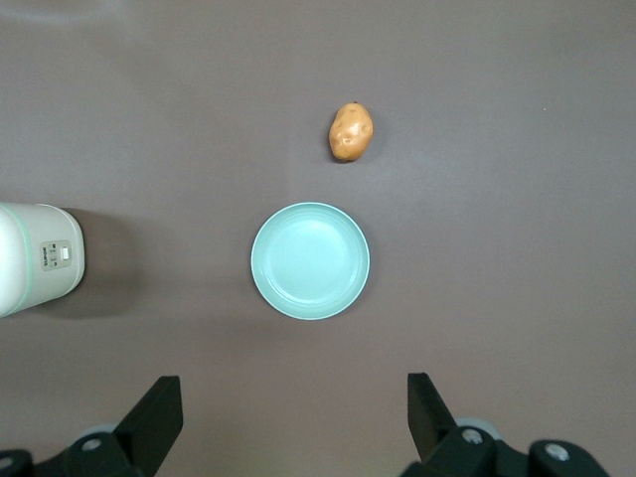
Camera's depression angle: 86 deg
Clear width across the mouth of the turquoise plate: 18.3 centimeters
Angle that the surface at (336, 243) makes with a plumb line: 86 deg
